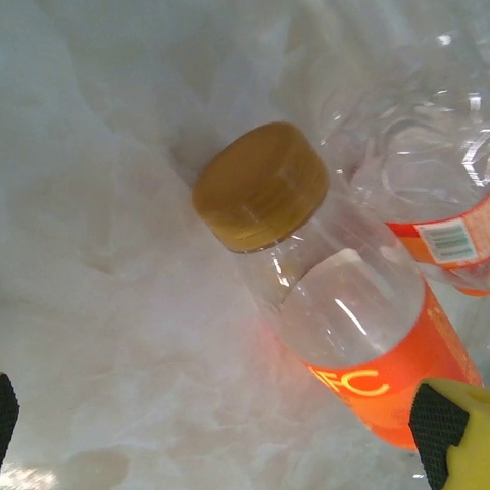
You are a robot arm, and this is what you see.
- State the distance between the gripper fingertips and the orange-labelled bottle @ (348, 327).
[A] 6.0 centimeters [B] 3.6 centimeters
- [A]
